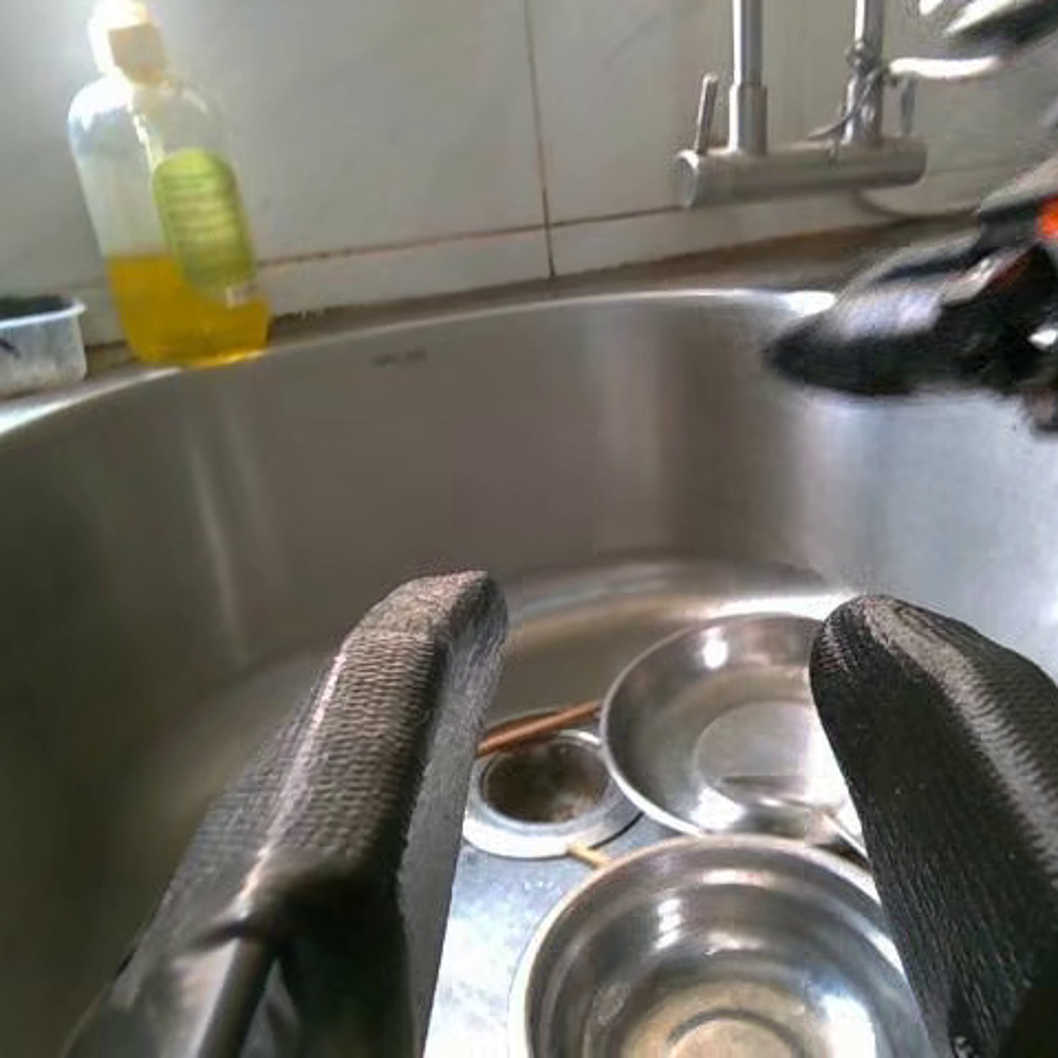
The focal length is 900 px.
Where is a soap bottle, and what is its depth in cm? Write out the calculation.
Pixel: (144, 137)
Endpoints: (86, 204), (228, 163)
Span in the image = √((228 - 86)² + (204 - 163)²) = 148 px
Real span ≈ 7.0 cm
Distance = focal length · real span / span in the image = 900 · 7.0 / 148 = 42.6 cm
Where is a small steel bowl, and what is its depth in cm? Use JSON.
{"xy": [732, 946], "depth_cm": 32.6}
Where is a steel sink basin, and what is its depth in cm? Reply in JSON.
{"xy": [131, 563], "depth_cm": 41.6}
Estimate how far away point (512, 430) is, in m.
0.537
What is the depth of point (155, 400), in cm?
43.4
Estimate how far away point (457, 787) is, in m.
0.078
